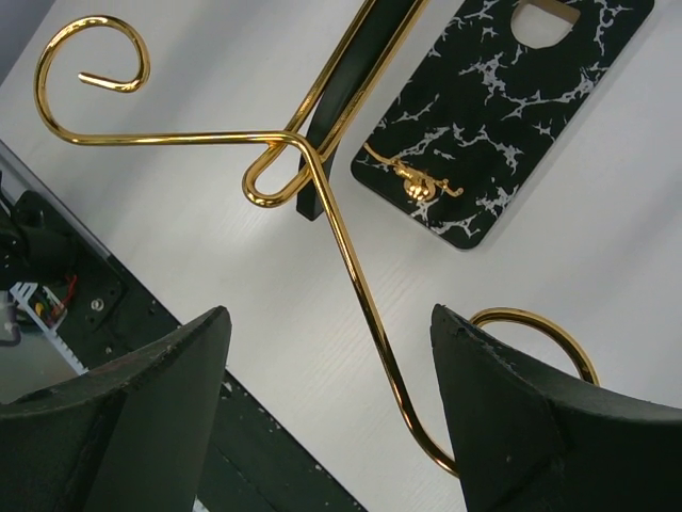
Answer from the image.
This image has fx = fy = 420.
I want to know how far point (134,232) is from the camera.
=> 18.7 in
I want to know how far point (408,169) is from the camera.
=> 14.8 in
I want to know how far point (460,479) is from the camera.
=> 4.5 in
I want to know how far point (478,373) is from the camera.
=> 4.0 in
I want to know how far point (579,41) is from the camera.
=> 13.8 in
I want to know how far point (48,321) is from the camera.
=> 19.4 in
